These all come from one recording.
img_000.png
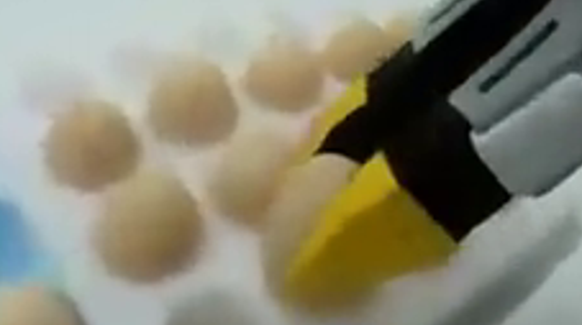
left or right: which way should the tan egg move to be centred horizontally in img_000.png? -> right
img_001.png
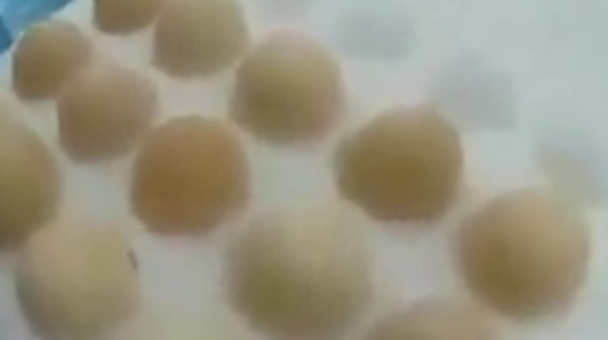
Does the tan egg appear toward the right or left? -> right
